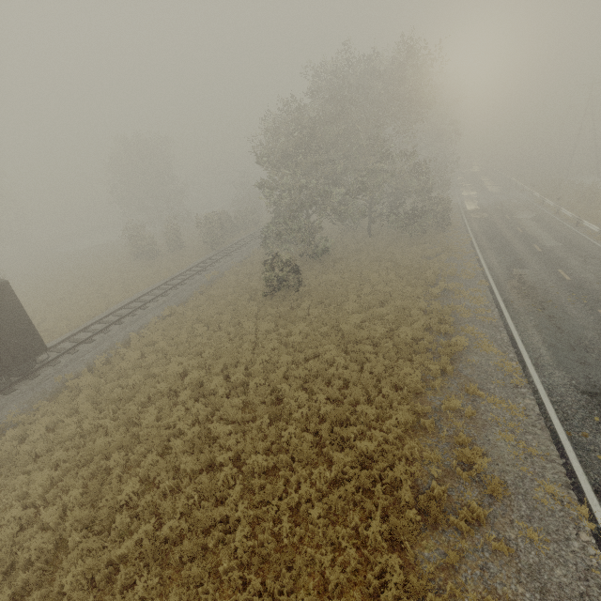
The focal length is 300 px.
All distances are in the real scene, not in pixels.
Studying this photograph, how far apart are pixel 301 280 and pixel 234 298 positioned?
4760 millimetres

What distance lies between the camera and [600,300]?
46.7 ft

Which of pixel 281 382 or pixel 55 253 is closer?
pixel 281 382

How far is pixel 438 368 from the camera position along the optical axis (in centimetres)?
1149

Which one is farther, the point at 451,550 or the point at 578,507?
the point at 578,507

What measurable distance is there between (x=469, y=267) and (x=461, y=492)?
1635cm

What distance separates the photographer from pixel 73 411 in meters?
12.7

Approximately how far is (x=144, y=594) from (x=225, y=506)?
89.4 inches

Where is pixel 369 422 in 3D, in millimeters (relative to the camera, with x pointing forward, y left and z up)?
(10352, -2378, -4189)

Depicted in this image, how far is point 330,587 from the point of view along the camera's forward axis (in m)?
6.38

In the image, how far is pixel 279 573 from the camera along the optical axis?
22.6ft

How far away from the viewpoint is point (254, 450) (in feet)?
30.2

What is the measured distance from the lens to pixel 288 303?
1900 cm

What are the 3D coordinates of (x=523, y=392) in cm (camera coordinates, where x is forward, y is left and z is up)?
(1031, -765, -314)

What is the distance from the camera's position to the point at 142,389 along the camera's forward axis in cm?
1316

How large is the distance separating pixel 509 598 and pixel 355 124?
26.7 meters

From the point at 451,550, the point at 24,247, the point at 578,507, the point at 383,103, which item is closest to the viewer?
the point at 451,550

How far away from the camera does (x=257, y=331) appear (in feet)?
54.8

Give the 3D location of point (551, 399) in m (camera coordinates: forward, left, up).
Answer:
(9.70, -8.10, -3.20)

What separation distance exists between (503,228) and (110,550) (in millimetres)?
32081

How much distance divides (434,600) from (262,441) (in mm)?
5966

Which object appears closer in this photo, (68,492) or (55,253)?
(68,492)

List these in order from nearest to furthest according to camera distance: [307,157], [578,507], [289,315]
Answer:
[578,507], [289,315], [307,157]
